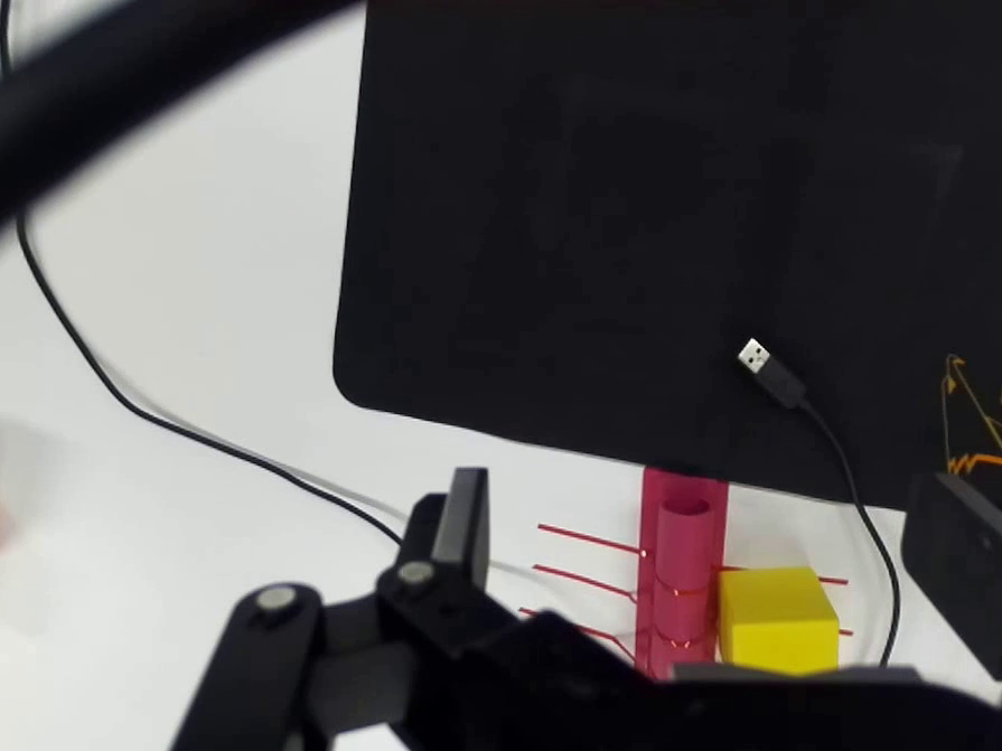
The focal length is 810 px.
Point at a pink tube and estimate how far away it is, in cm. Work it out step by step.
Position in the image: (685, 560)
Edges: (637, 572), (717, 578)
Size in the image = sqrt((717 - 637)^2 + (578 - 572)^2) = 80 px
Real size: about 4.2 cm
Depth = focal length * real size / size in the image = 810 * 4.2 / 80 = 42.5 cm
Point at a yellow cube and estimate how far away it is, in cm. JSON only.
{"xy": [778, 621], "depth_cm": 38.0}
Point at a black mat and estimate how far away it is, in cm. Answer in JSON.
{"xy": [624, 257], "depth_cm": 37.7}
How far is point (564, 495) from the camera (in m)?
0.422
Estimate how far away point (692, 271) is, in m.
0.376
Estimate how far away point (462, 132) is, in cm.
36.6
